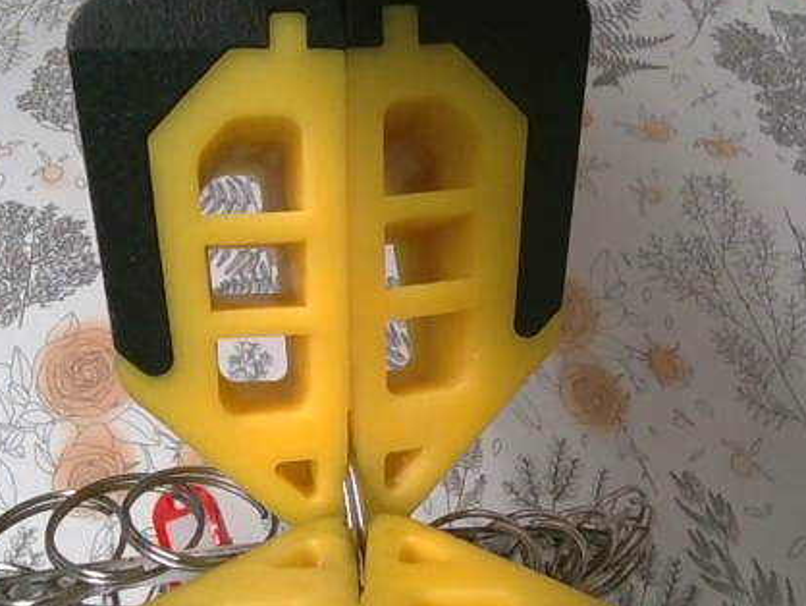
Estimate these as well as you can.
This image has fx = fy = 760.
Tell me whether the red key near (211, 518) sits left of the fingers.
Yes

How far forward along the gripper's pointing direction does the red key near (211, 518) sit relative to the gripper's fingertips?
About 0.137 metres along the axis.

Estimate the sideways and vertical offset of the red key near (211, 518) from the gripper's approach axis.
Shift 0.050 metres to the left and 0.124 metres down.

